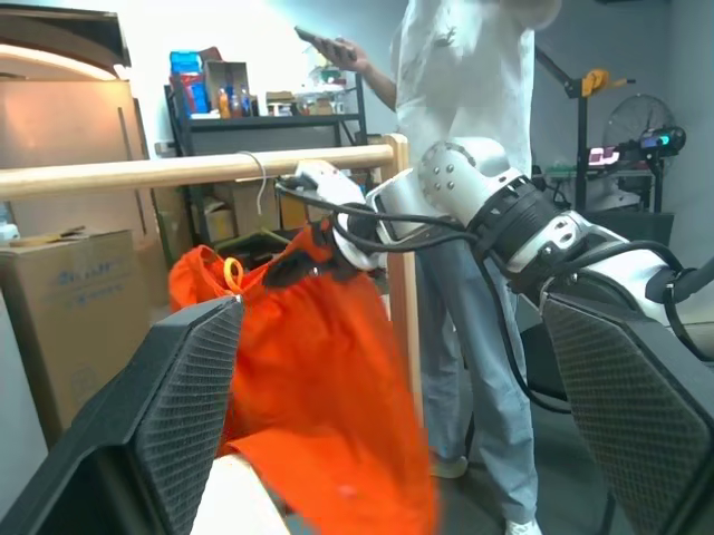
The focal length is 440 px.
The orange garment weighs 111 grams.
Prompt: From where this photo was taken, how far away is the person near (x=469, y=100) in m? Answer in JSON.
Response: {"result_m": 0.896}

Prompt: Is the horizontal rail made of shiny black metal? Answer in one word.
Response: No

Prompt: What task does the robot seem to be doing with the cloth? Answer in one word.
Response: Hanging

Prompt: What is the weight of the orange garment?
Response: 111 grams

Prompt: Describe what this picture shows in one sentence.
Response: A white and black robot arm holds a bright orange garment near a wooden rail in a cluttered room, while someone in a white top and light blue trousers stands behind it holding a phone.

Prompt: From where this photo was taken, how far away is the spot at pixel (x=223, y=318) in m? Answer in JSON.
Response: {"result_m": 0.092}

